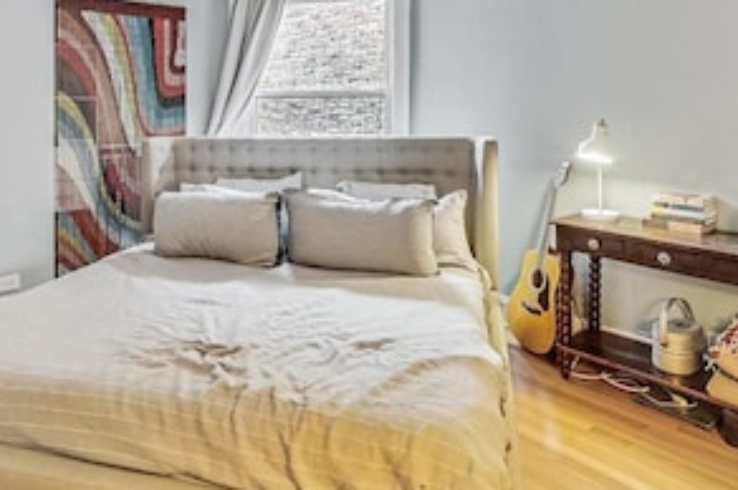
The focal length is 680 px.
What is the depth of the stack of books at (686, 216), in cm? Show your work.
Opposite edges: (650, 206), (717, 218)
Real size ≈ 29.9 cm
Apparent size = √((717 - 650)² + (218 - 206)²) = 68 px
Distance from the camera = focal length × real size / apparent size = 680 × 29.9 / 68 = 299.0 cm
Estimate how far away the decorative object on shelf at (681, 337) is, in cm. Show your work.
Opposite edges: (678, 297), (678, 377)
Real size ≈ 35.0 cm
Apparent size = 377 - 297 = 80 px
Distance from the camera = focal length × real size / apparent size = 680 × 35.0 / 80 = 297.5 cm
